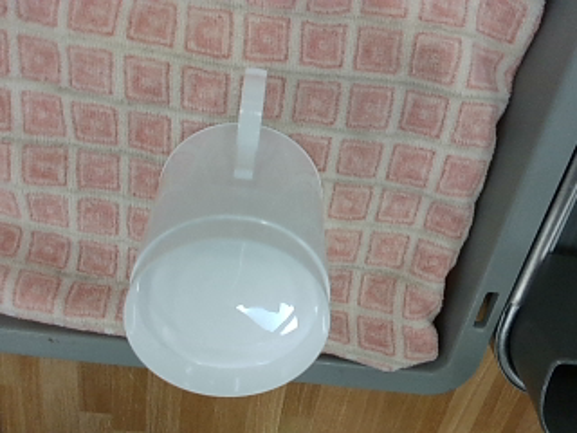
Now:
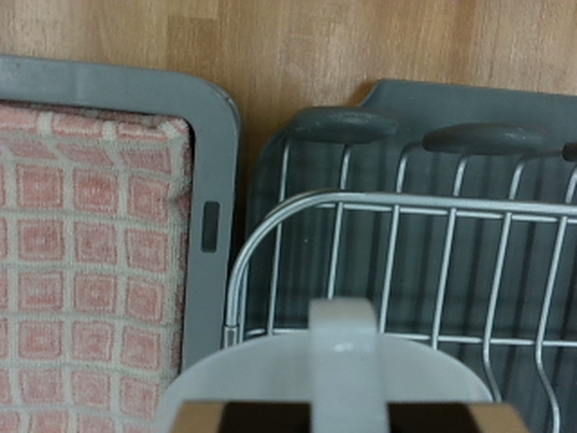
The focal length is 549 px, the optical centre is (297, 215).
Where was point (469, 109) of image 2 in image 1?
out of view
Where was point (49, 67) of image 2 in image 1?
out of view
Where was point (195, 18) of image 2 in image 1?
out of view
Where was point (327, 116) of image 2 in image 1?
out of view
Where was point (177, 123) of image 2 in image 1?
out of view
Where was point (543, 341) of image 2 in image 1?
out of view
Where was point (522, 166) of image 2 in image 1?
out of view
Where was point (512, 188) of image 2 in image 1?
out of view
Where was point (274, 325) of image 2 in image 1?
out of view
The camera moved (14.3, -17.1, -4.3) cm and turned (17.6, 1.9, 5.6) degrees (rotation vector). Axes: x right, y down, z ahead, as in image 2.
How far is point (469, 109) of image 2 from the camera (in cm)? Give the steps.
In image 1: out of view, so can't triangulate
Depth by eye ≈ 31.1 cm
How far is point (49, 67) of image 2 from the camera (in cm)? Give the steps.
In image 1: out of view, so can't triangulate
Depth by eye ≈ 19.7 cm
